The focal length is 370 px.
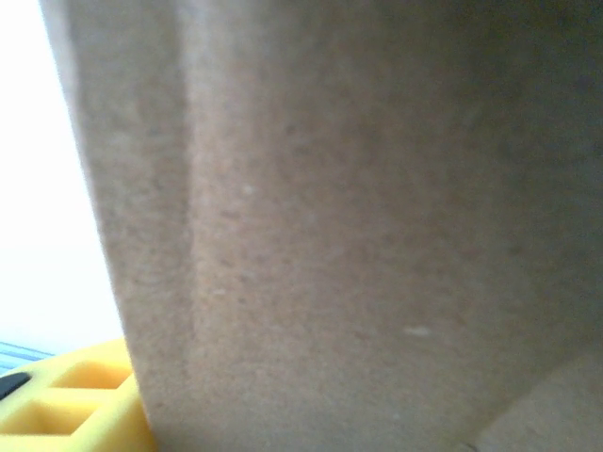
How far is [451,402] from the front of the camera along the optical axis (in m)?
0.054

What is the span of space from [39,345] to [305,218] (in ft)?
2.443

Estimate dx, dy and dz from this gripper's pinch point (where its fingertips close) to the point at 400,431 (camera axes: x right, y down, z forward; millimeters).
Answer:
(15, 3, -37)

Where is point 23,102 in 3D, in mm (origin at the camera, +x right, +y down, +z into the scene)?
(-339, -150, 447)

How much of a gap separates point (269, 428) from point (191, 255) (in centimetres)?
3.5

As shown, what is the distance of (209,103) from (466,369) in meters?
0.048

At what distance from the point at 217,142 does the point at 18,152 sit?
0.564 metres

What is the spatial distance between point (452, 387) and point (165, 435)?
4.8cm

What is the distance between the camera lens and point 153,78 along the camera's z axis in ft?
0.122

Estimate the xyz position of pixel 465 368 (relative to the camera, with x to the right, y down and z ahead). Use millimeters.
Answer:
(23, 20, 50)

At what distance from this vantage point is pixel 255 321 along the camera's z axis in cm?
5.0

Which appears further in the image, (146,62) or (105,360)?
(105,360)

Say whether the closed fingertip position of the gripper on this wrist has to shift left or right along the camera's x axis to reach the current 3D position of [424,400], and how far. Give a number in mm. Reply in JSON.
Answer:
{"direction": "right", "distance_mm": 17}

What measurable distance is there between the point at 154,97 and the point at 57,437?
48mm

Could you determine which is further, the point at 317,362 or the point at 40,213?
the point at 40,213

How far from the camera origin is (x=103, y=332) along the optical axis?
625 mm

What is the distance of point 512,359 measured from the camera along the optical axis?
0.049 m

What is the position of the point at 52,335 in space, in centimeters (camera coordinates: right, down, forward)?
(-41.2, 18.5, 60.7)

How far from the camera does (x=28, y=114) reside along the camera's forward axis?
1.489 feet

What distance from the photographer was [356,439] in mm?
61

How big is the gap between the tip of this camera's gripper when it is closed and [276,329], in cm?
4.7

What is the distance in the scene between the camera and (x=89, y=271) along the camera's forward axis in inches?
22.26

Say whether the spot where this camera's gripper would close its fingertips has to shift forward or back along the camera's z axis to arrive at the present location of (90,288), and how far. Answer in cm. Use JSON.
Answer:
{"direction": "forward", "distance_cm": 48.4}

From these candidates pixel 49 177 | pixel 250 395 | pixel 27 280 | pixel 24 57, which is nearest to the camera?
pixel 250 395

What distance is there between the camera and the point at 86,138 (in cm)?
4.0

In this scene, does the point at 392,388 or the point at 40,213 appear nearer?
the point at 392,388

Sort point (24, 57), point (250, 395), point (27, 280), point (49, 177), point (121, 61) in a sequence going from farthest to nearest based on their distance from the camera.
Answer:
point (27, 280) > point (49, 177) > point (24, 57) > point (250, 395) > point (121, 61)
